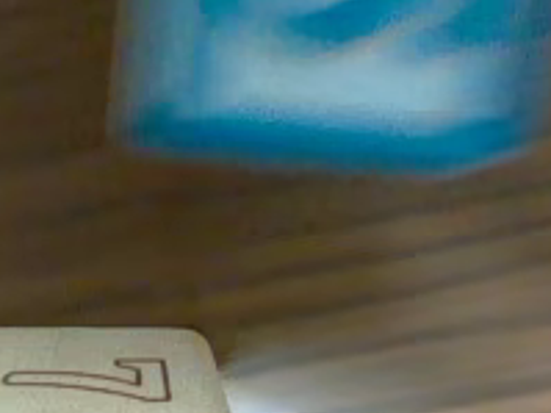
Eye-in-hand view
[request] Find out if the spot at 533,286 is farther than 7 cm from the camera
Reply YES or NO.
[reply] YES
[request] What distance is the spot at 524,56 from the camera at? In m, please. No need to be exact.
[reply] 0.08
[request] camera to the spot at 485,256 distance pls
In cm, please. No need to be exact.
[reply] 12
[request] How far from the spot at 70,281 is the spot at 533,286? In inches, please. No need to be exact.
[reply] 2
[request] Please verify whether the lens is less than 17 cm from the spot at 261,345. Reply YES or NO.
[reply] YES
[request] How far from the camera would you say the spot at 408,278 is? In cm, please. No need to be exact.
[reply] 11
